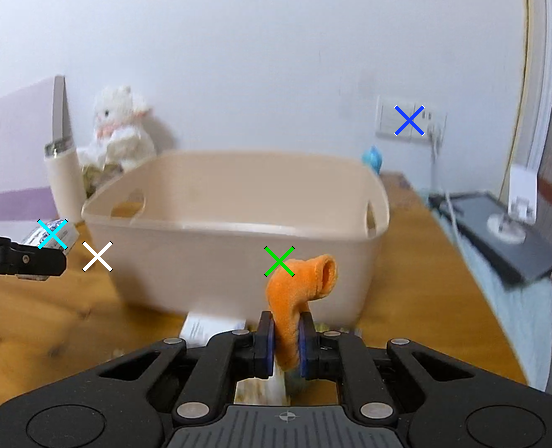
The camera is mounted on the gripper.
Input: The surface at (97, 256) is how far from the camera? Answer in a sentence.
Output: From the viewpoint of this photo, the surface at (97, 256) is 404mm away.
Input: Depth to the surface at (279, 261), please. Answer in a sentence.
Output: The distance from the camera to the surface at (279, 261) is 238mm.
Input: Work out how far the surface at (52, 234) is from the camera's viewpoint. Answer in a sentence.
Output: From where the picture was taken, the surface at (52, 234) is about 181mm away.
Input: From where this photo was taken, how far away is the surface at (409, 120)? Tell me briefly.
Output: The camera depth at the surface at (409, 120) is 645mm.
